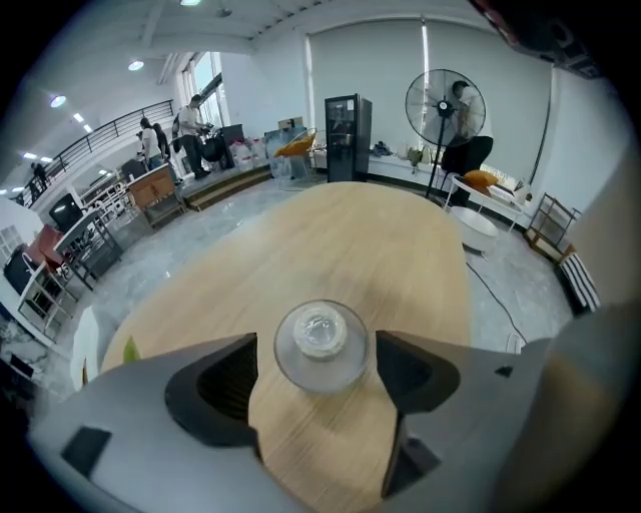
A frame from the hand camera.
<question>Which is the far one, the surface at (341, 142) or the surface at (240, 177)? Tell me briefly.</question>
<answer>The surface at (240, 177), by depth.</answer>
<question>Given the surface at (436, 238) and the surface at (397, 144), return the one farther from the camera. Answer in a sentence.</question>
<answer>My answer is the surface at (397, 144).</answer>
<question>how far is it the surface at (240, 177) to the surface at (341, 142)
Round it. Tell me briefly.</question>
<answer>2.0 m or so.</answer>
<question>Is the surface at (375, 214) less than 0.5 m away from where the picture was taken? Yes or no?</question>
<answer>Yes</answer>
<question>What's the distance to the surface at (236, 211) from the camera position? Round it. Answer in a sentence.</question>
<answer>The surface at (236, 211) sits about 1.6 m away.</answer>
<question>From this vantage point, how far off is the surface at (301, 291)? Round it. Answer in a sentence.</question>
<answer>I'd estimate 0.2 m.</answer>
